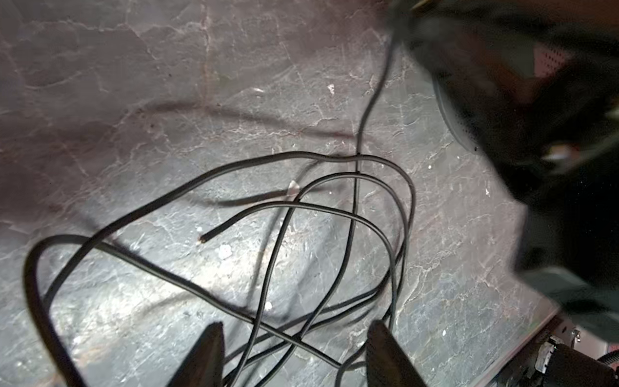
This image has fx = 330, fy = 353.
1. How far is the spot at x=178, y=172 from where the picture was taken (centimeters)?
15.0 centimeters.
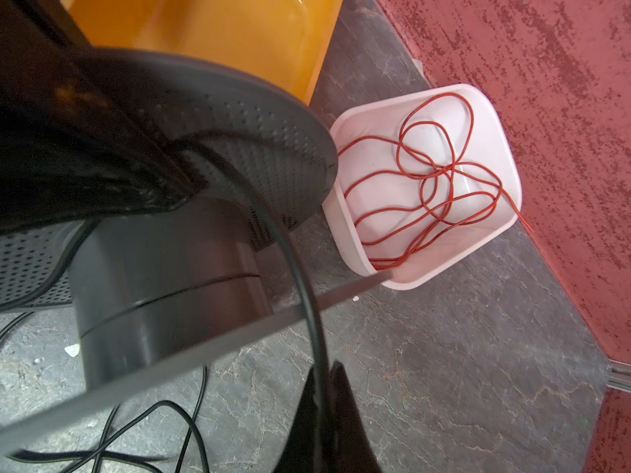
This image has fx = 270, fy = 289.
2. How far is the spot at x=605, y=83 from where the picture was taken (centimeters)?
26.8 centimeters.
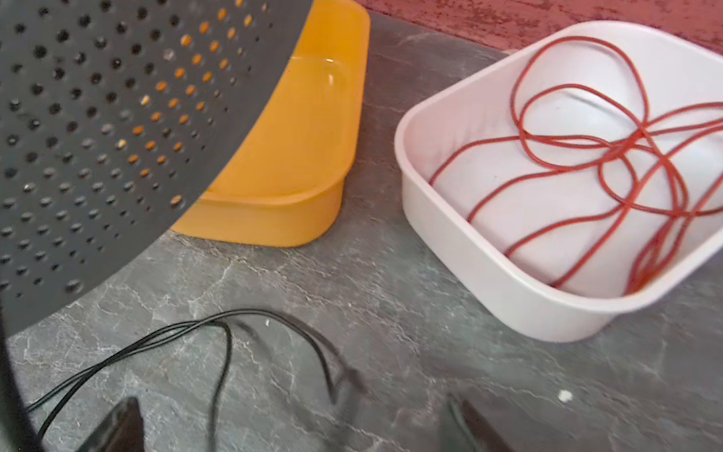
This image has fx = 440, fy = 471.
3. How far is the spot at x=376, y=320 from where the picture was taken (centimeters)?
29.4 centimeters.
